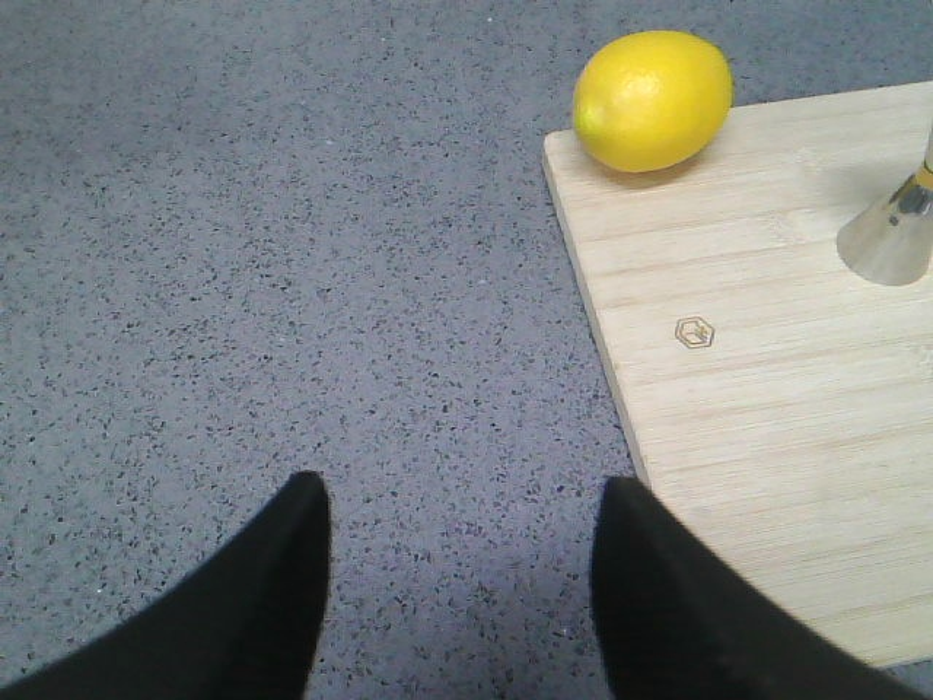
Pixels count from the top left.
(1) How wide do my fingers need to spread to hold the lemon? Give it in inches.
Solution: 2.9
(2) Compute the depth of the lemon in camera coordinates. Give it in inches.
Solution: 12.8
